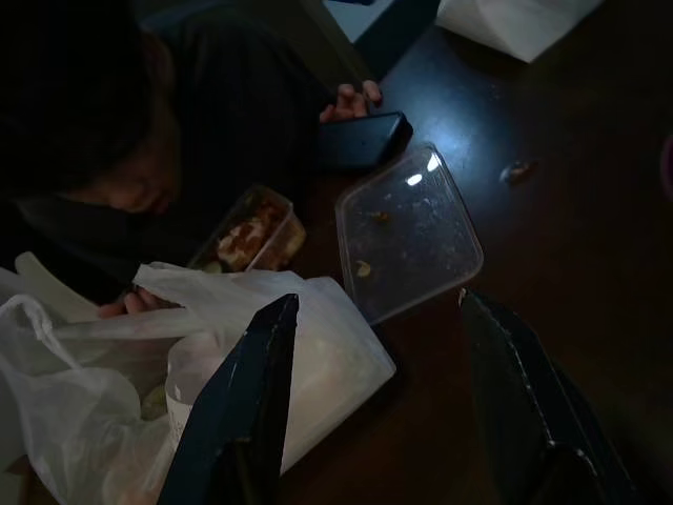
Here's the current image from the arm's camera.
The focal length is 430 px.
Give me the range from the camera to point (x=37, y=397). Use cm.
30.5cm or so.

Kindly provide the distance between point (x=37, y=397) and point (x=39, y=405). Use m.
I get 0.006m.

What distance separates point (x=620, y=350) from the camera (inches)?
Somewhere near 8.7in.

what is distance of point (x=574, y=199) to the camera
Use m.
Roughly 0.285m.

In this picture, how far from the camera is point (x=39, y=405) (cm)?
About 30.3cm.

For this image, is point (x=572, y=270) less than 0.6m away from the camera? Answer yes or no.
Yes.

